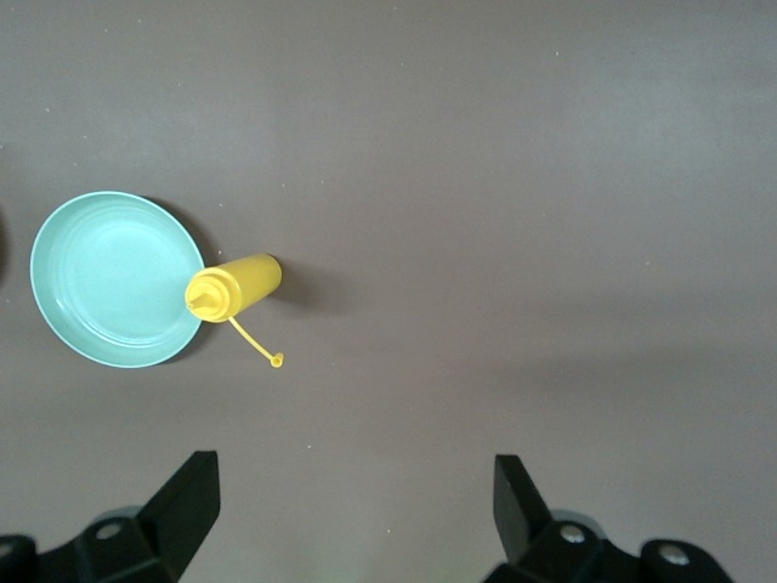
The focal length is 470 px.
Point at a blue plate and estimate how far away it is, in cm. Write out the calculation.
Pixel: (114, 261)
Edge pixels: (110, 365), (121, 193)
Apparent span = √((121 - 110)² + (365 - 193)²) = 172 px
Real span ≈ 19.7 cm
Depth = focal length · real span / apparent span = 470 · 19.7 / 172 = 53.8 cm
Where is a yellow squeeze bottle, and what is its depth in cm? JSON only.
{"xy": [222, 290], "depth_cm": 38.4}
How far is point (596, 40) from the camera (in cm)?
47.2
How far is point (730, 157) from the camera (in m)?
0.490
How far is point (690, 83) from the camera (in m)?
0.477
